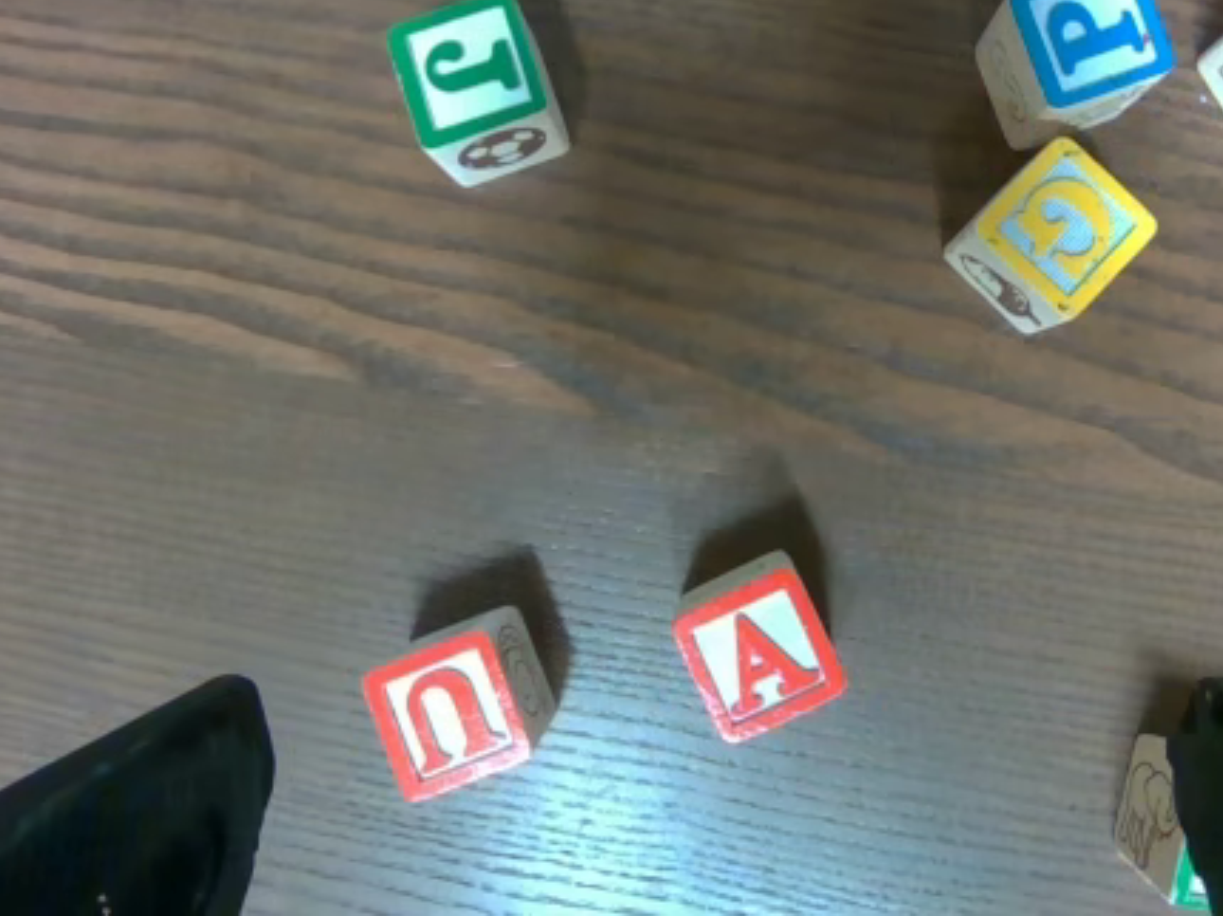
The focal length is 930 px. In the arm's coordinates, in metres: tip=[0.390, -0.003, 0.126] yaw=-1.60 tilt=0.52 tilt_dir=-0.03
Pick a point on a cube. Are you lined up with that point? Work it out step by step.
Cube: at (752, 658)
Going straight down, the gripper lands at: (707, 588)
Gap right in the picture ≈ 0.010 m
Gap up in the picture ≈ -0.015 m
Picture right, in the arm's axes = (cos(yaw), sin(yaw)) = (cos(-1.60), sin(-1.60)) = (-0.029, -1.000)
Picture up, in the arm's axes = (-sin(yaw), cos(yaw)) = (1.000, -0.029)
Move = gap right × picture right + gap up × picture up = 0.010 × (-0.029, -1.000) + (-0.015) × (1.000, -0.029) = (-0.015, -0.010) m
Target = tip + move = (0.390, -0.003) + (-0.015, -0.010) = (0.375, -0.013) m
Distance to move = √((-0.015)² + (-0.010)²) = 0.018 m
Lined up (within 0.02 m)? 0.018 < 0.02, so yes
